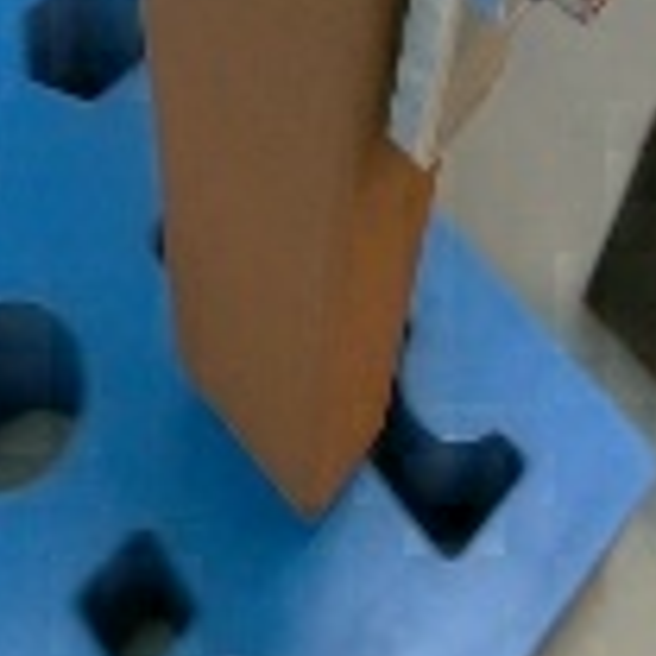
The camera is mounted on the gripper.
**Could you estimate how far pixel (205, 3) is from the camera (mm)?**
144 mm.

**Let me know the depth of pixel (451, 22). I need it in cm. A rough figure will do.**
12 cm.

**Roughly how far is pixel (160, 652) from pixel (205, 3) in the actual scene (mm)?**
173 mm.

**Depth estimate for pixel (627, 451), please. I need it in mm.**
265 mm.

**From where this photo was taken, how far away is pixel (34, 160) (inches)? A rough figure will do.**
11 in.

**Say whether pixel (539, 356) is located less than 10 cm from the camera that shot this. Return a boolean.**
False

